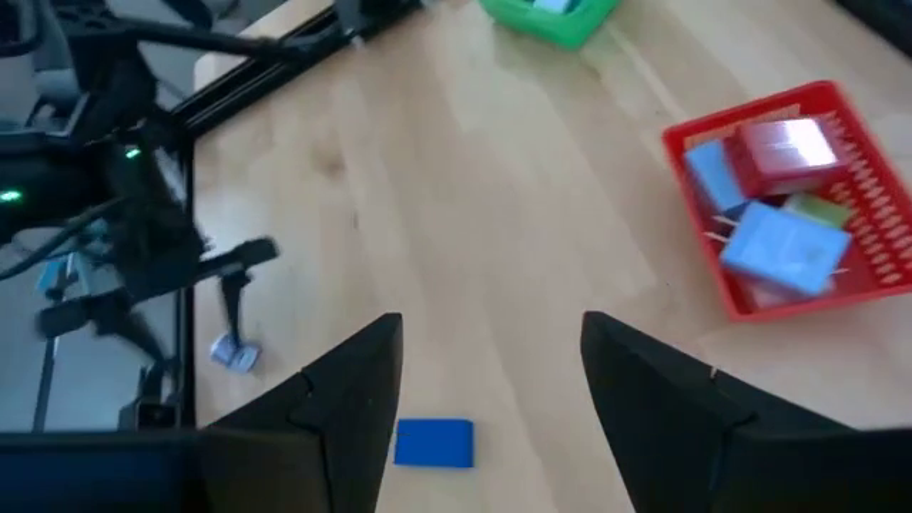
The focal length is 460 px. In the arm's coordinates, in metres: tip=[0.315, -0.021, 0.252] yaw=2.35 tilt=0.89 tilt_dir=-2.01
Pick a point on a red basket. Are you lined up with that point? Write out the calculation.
Red basket: at (872, 193)
Spot straight below the gripper: (616, 434)
Error right in the image ≈ 0.179 m
Error up in the image ≈ 0.135 m
Image right, in the arm's axes = (cos(yaw), sin(yaw)) = (cos(2.35), sin(2.35)) = (-0.703, 0.711)
Image up, in the arm's axes = (-sin(yaw), cos(yaw)) = (-0.711, -0.703)
Move = error right × image right + error up × image up = 0.179 × (-0.703, 0.711) + 0.135 × (-0.711, -0.703) = (-0.222, 0.032) m
Goal = tip + move = (0.315, -0.021) + (-0.222, 0.032) = (0.093, 0.011) m
Distance to move = √((-0.222)² + 0.032²) = 0.224 m
Lined up (within 0.02 m)? 0.224 ≥ 0.02, so no
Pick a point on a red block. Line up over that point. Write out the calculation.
Red block: at (787, 156)
Spot straight below the gripper: (616, 434)
Error right in the image ≈ 0.133 m
Error up in the image ≈ 0.155 m
Image right, in the arm's axes = (cos(yaw), sin(yaw)) = (cos(2.35), sin(2.35)) = (-0.703, 0.711)
Image up, in the arm's axes = (-sin(yaw), cos(yaw)) = (-0.711, -0.703)
Move = error right × image right + error up × image up = 0.133 × (-0.703, 0.711) + 0.155 × (-0.711, -0.703) = (-0.204, -0.014) m
Goal = tip + move = (0.315, -0.021) + (-0.204, -0.014) = (0.111, -0.035) m
Distance to move = √((-0.204)² + (-0.014)²) = 0.204 m
Lined up to begin with (within 0.02 m)? 0.204 ≥ 0.02, so no
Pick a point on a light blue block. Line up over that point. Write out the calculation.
Light blue block: at (787, 250)
Spot straight below the gripper: (616, 434)
Error right in the image ≈ 0.120 m
Error up in the image ≈ 0.097 m
Image right, in the arm's axes = (cos(yaw), sin(yaw)) = (cos(2.35), sin(2.35)) = (-0.703, 0.711)
Image up, in the arm's axes = (-sin(yaw), cos(yaw)) = (-0.711, -0.703)
Move = error right × image right + error up × image up = 0.120 × (-0.703, 0.711) + 0.097 × (-0.711, -0.703) = (-0.153, 0.017) m
Goal = tip + move = (0.315, -0.021) + (-0.153, 0.017) = (0.162, -0.004) m
Distance to move = √((-0.153)² + 0.017²) = 0.154 m
Lined up to begin with (within 0.02 m)? 0.154 ≥ 0.02, so no
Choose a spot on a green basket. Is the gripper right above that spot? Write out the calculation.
Green basket: at (567, 27)
Spot straight below the gripper: (616, 434)
Error right in the image ≈ 0.011 m (measured in the arm's xy plane; from this camera angle, the point appears left of the landing spot)
Error up in the image ≈ 0.368 m
Image right, in the arm's axes = (cos(yaw), sin(yaw)) = (cos(2.35), sin(2.35)) = (-0.703, 0.711)
Image up, in the arm's axes = (-sin(yaw), cos(yaw)) = (-0.711, -0.703)
Move = error right × image right + error up × image up = 0.011 × (-0.703, 0.711) + 0.368 × (-0.711, -0.703) = (-0.269, -0.251) m
Goal = tip + move = (0.315, -0.021) + (-0.269, -0.251) = (0.046, -0.272) m
Distance to move = √((-0.269)² + (-0.251)²) = 0.368 m
Lined up (within 0.02 m)? 0.368 ≥ 0.02, so no
